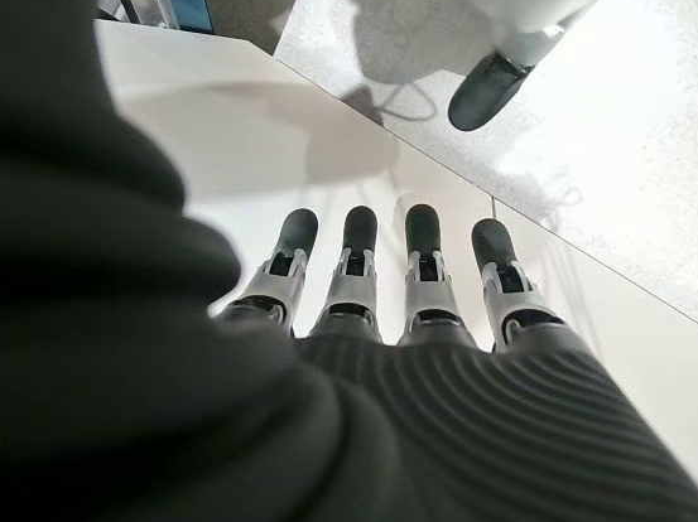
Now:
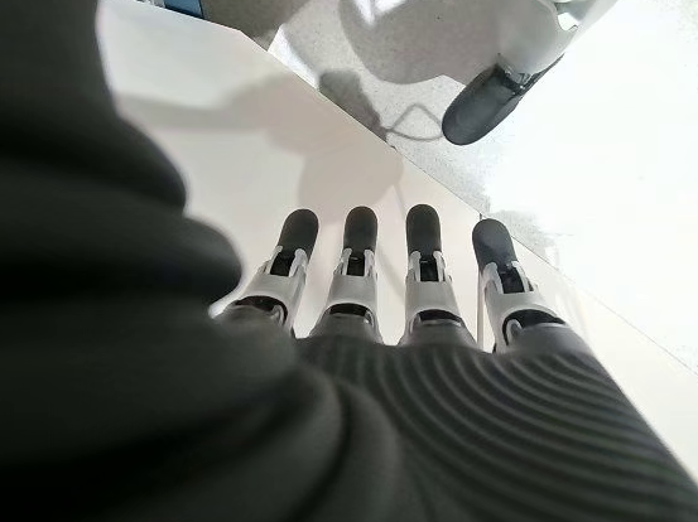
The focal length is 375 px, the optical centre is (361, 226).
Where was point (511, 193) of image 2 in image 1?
[520, 172]
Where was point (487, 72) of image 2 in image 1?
[488, 59]
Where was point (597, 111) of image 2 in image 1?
[598, 86]
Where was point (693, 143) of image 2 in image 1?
[694, 109]
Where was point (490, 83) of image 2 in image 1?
[492, 70]
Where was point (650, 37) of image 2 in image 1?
[645, 10]
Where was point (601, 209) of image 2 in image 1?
[608, 181]
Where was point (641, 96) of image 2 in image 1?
[640, 68]
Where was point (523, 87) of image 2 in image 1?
[524, 71]
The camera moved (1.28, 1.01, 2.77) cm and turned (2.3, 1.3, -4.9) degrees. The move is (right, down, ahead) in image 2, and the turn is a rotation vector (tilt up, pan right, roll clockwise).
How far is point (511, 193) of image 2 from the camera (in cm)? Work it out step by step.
In image 1: (520, 172)
Lens distortion: small
Corrected for the turn = (520, 172) rotated by (-2.3, -1.3, 4.9) degrees = (513, 201)
Disparity in y = 201 - 193 = 8 px, too small to triangulate
Estimated depth ≈ 52.7 cm
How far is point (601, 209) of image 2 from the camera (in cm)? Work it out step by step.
In image 1: (608, 181)
Lens distortion: small
Corrected for the turn = (608, 181) rotated by (-2.3, -1.3, 4.9) degrees = (598, 217)
Disparity in y = 217 - 209 = 8 px, too small to triangulate
Estimated depth ≈ 50.3 cm
